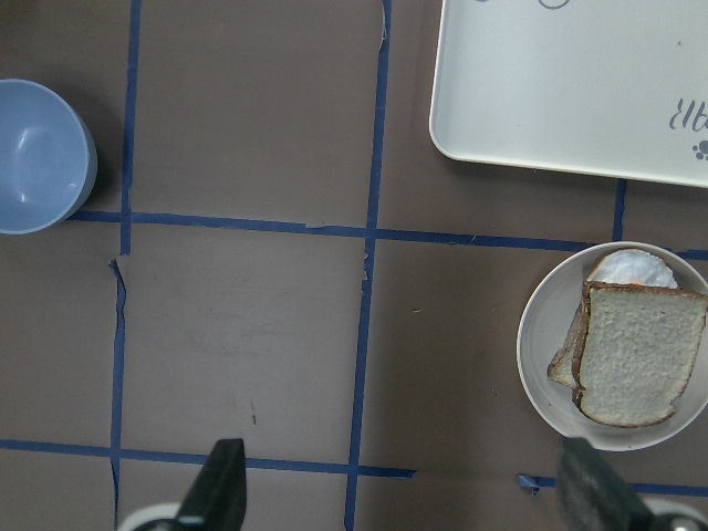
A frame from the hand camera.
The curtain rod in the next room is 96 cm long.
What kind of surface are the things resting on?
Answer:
A brown surface with blue tape lines
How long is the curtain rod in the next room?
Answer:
The curtain rod is 96 cm long.
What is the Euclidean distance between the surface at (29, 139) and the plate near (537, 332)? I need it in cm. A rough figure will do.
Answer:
53
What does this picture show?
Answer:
A robot gripper's view of a brown surface marked with blue tape, with a blue bowl, a white tray and a dish holding slices of bread.
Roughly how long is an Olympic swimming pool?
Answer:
50 metres
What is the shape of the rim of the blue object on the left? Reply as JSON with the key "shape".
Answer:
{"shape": "round"}
